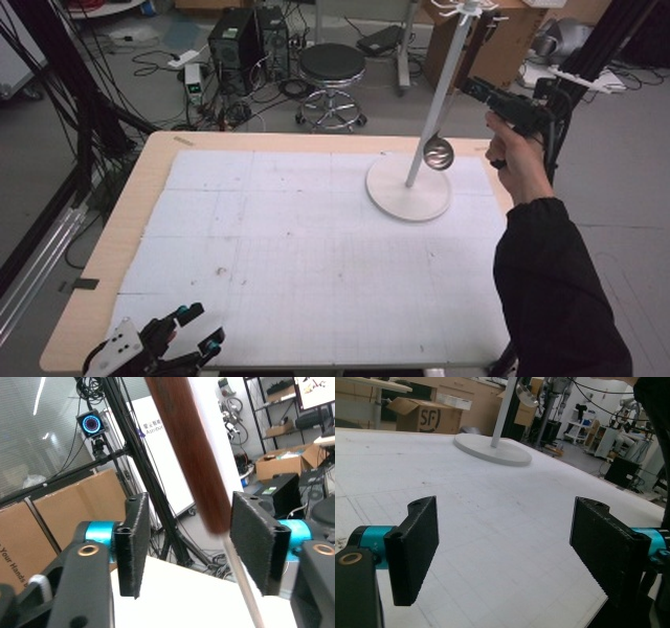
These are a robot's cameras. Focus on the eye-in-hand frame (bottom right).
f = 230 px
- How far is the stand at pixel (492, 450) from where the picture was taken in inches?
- 22.1 inches
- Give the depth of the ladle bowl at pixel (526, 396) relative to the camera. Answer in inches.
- 21.0 inches
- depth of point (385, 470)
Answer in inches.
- 12.9 inches
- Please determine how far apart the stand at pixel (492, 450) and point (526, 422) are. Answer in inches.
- 105.2 inches
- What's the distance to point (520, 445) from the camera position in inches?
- 30.4 inches
